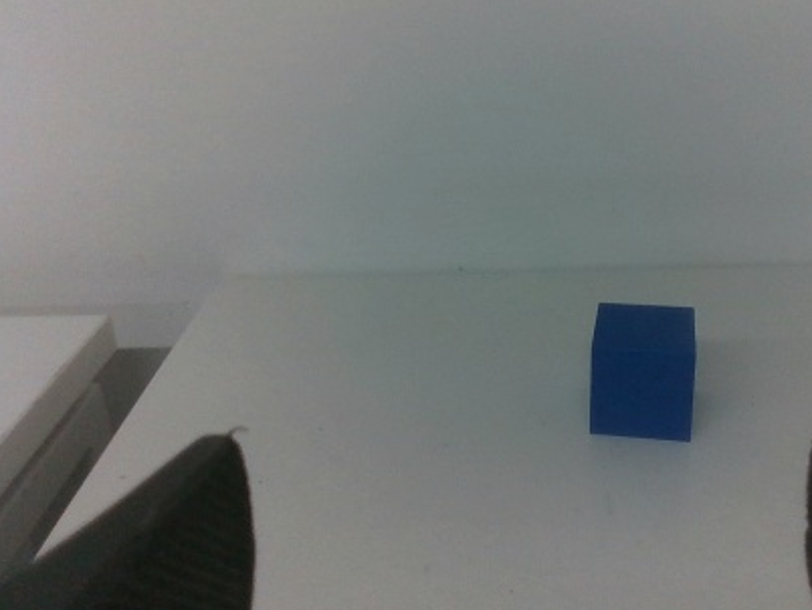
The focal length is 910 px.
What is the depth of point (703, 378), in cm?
50.9
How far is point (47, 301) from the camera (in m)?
0.662
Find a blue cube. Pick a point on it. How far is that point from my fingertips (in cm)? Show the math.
Where the fingertips would meet: pixel (537, 482), depth ≈ 11.9 cm
Blue cube: pixel (645, 336), depth ≈ 45.6 cm
Forward = object depth - fingertip depth = 45.6 - 11.9 = 33.7 cm
Right of the fingertips ≈ 6.4 cm
Down from the fingertips ≈ 0.8 cm
Distance = √(forward² + right² + down²) = √(33.7² + 6.4² + 0.8²) = 34.3 cm
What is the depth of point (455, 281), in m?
0.636
